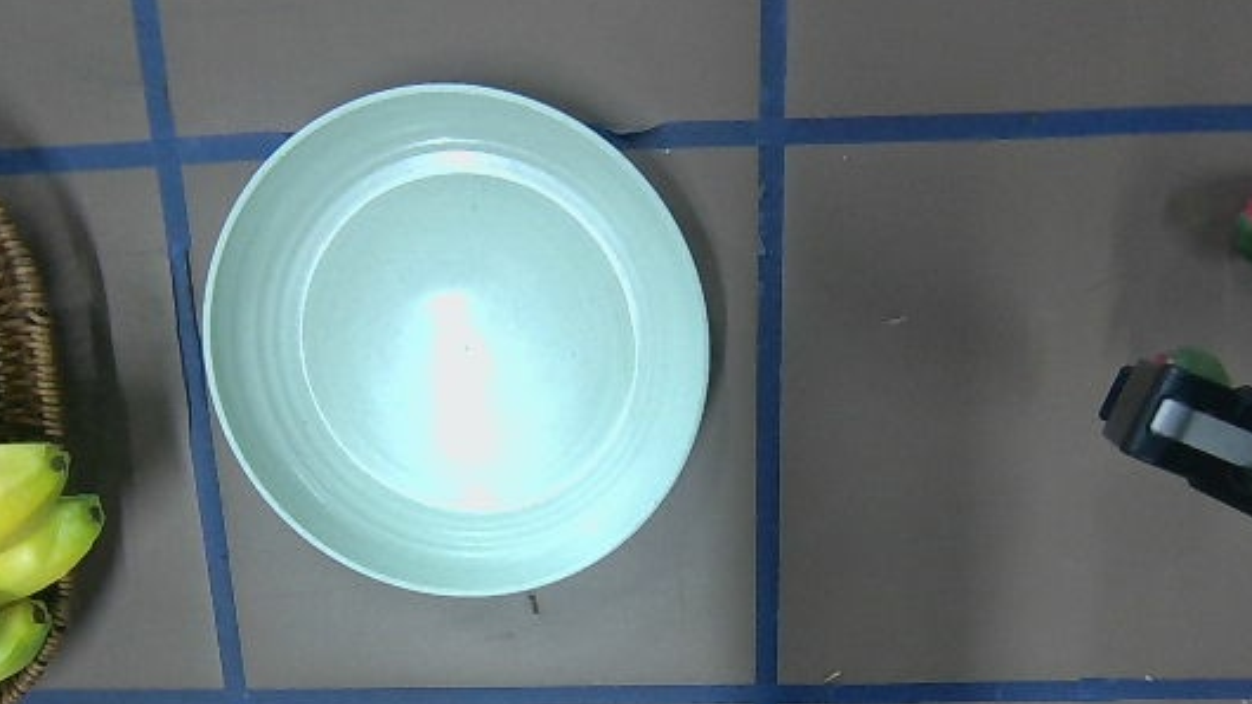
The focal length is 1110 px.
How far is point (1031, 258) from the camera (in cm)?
43.6
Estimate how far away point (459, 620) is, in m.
0.485
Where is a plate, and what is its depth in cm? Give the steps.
Position in the image: (459, 324)
Edge pixels: (455, 86), (455, 594)
Size in pixels = 594 − 86 = 508 px
Actual size ≈ 19.6 cm
Depth = focal length × actual size / size in pixels = 1110 × 19.6 / 508 = 42.8 cm
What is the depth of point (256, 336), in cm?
43.7
